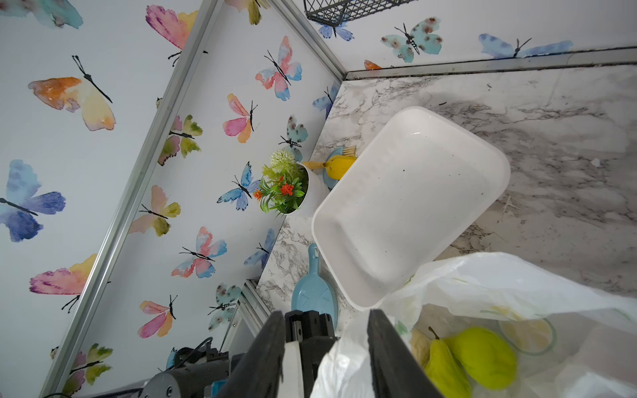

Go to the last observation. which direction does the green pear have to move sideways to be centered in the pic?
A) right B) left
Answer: B)
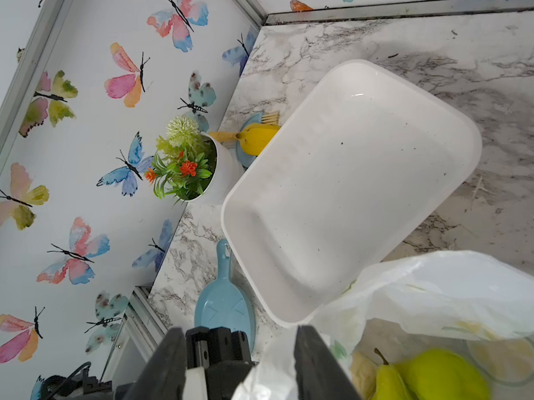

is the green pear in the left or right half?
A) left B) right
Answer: B)
